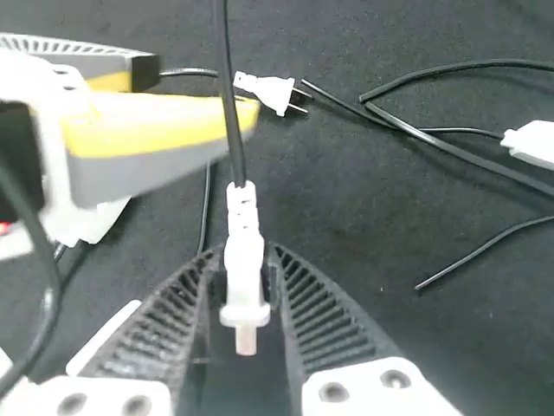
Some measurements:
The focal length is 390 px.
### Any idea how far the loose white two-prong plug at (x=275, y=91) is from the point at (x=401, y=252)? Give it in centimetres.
Around 12.6 centimetres, point to point.

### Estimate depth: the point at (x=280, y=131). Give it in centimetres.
Roughly 25.9 centimetres from the viewpoint.

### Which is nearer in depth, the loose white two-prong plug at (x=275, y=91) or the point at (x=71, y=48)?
The point at (x=71, y=48) is the nearer one.

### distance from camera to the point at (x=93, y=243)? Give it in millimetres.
The point at (x=93, y=243) sits about 238 millimetres away.

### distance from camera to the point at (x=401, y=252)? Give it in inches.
8.8 inches or so.

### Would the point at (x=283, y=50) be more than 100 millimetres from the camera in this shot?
Yep

